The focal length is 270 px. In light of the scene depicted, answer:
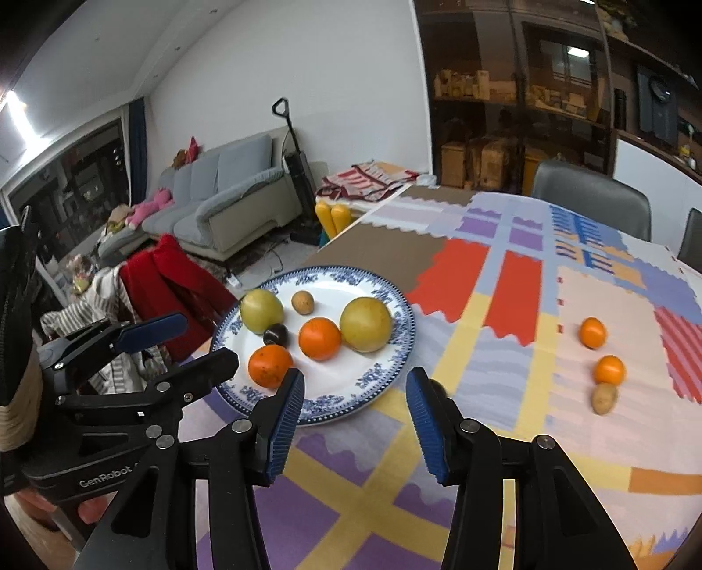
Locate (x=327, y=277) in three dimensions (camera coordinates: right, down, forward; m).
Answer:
(-0.035, -0.032, 0.343)

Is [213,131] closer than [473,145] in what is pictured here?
No

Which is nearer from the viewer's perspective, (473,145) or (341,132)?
(473,145)

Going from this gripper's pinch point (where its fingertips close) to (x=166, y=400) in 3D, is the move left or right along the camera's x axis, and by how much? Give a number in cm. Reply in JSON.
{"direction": "left", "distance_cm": 7.8}

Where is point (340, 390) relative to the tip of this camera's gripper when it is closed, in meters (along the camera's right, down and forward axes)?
(-0.013, 0.037, 0.087)

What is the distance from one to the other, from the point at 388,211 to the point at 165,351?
52.3 centimetres

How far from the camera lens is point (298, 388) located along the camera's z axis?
106mm

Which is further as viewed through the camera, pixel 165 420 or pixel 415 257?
pixel 415 257

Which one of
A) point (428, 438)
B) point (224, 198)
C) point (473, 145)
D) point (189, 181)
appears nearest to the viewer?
point (428, 438)

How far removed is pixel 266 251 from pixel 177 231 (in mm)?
839

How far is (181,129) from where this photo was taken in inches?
95.06

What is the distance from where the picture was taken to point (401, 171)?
1.40 m

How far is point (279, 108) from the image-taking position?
1.53m

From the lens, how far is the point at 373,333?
0.23 m

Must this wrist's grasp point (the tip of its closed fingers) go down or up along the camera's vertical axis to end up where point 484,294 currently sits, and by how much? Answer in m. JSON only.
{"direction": "up", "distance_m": 0.046}

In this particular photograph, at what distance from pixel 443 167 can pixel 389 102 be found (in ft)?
1.90

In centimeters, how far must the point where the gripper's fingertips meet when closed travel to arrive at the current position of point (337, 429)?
9.8

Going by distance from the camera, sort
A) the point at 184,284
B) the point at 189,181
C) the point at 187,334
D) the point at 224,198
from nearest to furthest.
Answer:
the point at 184,284 → the point at 187,334 → the point at 224,198 → the point at 189,181

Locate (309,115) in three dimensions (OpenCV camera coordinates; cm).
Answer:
(-32.9, -134.2, 158.7)

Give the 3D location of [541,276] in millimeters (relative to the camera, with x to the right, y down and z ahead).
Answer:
(252, -35, 303)

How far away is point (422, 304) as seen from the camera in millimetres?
296

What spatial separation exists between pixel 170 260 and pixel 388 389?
432 mm

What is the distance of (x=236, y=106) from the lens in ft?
5.98

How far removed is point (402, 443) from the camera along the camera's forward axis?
0.18 meters

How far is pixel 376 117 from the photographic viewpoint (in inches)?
54.50

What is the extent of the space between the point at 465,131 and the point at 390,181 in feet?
1.58

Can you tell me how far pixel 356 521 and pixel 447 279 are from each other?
28.3 centimetres
